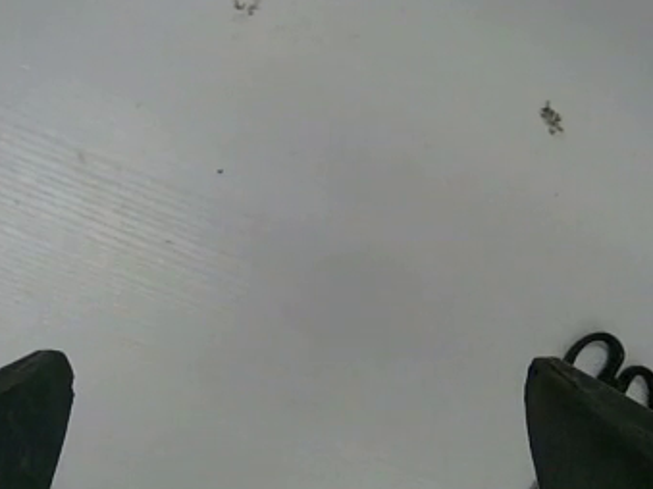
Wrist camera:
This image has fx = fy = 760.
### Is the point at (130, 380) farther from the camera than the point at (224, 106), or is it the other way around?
The point at (224, 106)

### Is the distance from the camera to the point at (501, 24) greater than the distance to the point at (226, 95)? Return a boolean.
True

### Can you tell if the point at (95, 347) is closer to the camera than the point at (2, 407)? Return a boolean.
False

